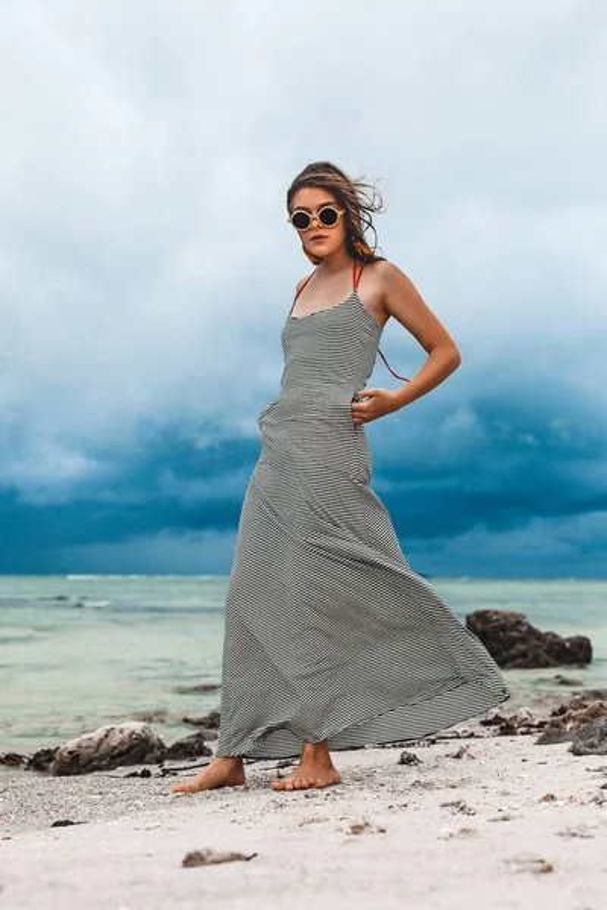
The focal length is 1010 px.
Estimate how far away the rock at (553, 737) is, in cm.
500.0
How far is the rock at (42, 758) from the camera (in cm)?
610.7
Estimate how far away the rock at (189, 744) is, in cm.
614.5
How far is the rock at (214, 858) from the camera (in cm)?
238.3
